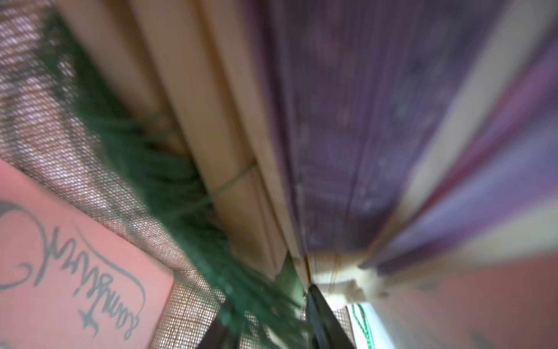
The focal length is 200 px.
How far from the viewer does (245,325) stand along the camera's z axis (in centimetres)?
7.4

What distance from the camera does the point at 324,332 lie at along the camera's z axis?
66mm

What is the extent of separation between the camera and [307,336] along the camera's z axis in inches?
3.24

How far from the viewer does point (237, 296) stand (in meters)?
0.073

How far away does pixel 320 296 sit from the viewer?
0.083 metres

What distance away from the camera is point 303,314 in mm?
90

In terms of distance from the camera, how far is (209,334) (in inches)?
2.57

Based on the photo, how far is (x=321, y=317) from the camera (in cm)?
7.2
